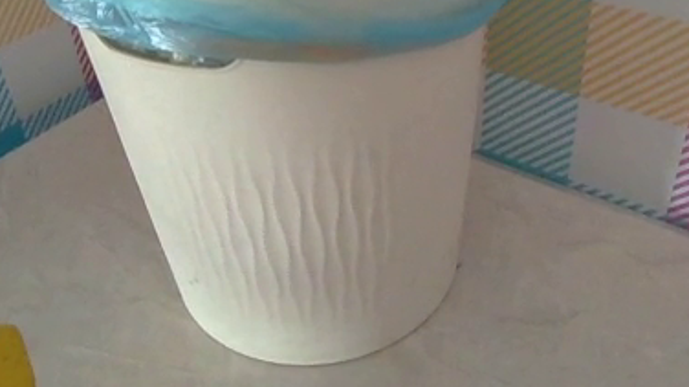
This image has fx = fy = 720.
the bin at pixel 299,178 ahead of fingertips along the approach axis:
25.4 cm
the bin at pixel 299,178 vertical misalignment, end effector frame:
down by 13.9 cm
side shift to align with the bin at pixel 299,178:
left by 3.7 cm
